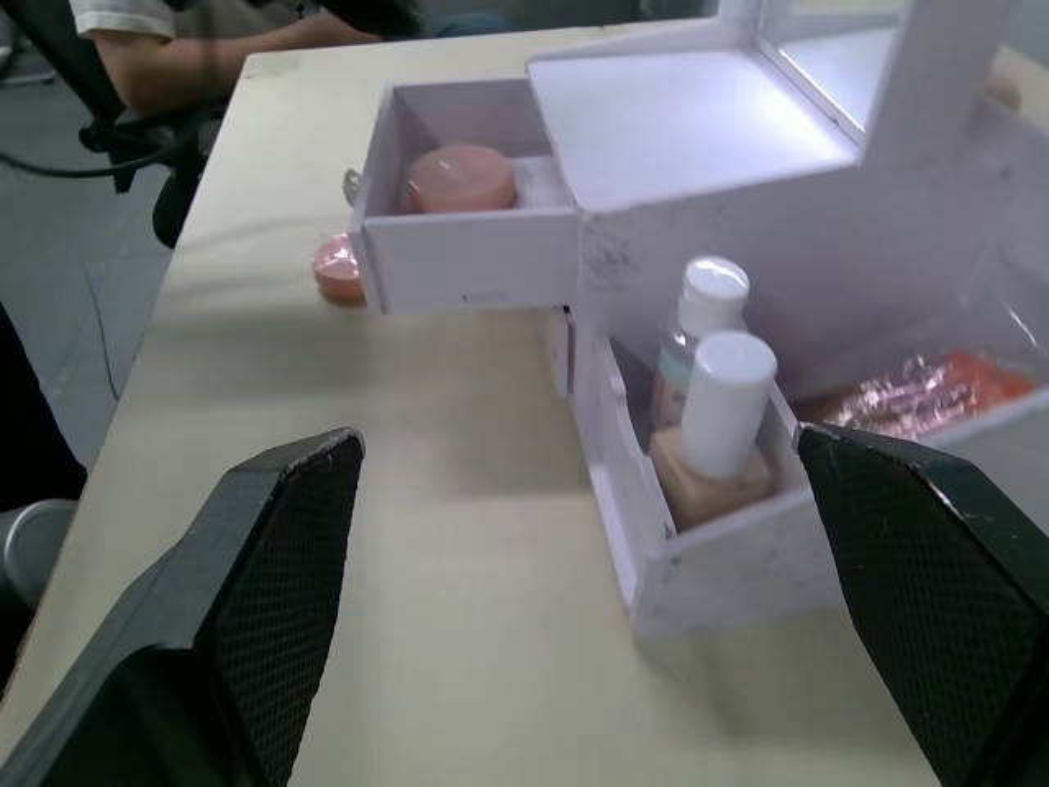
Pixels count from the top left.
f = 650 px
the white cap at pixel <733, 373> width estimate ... 2 centimeters
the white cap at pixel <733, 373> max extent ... 5 centimeters
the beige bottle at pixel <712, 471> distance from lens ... 21 centimeters
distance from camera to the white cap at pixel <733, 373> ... 19 centimeters
